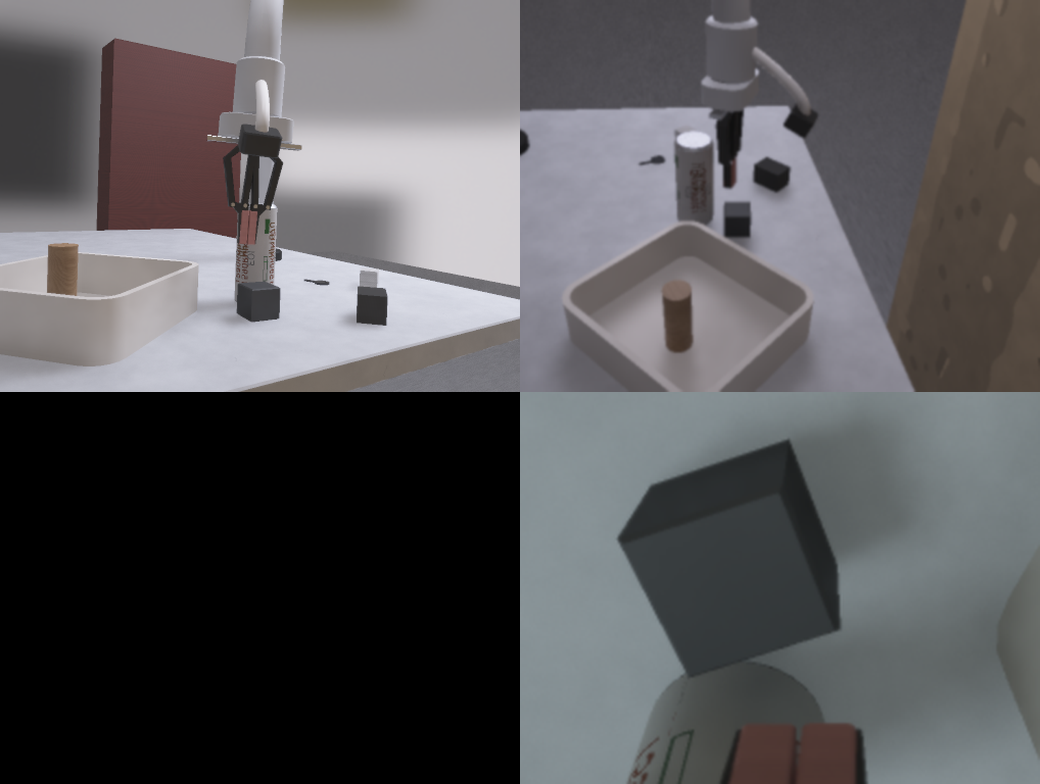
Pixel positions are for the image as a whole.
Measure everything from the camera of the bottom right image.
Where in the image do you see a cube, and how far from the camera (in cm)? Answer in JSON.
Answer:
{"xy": [734, 560], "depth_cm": 16.9}

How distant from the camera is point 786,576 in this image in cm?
17.0

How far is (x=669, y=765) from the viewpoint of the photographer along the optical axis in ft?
0.607

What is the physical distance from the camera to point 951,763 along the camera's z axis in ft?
0.787

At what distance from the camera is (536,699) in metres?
0.235

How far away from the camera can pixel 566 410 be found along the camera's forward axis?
0.639 feet

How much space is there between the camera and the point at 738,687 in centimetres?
20.9
